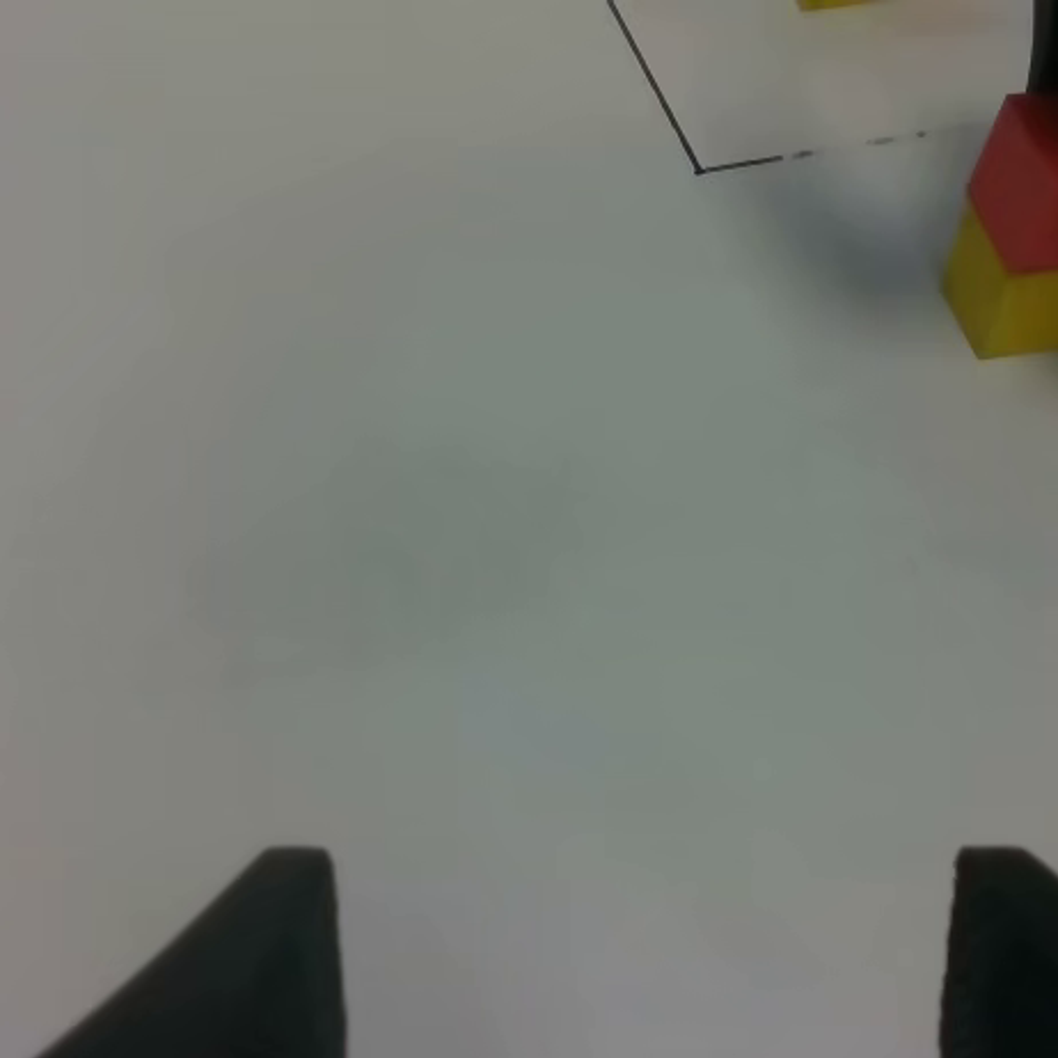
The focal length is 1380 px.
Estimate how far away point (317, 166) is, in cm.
52.6
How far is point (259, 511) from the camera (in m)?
0.423
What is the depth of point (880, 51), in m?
0.578
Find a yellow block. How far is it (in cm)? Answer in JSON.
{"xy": [1045, 310], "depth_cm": 46.1}
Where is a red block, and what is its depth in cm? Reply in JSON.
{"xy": [1049, 147], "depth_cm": 42.6}
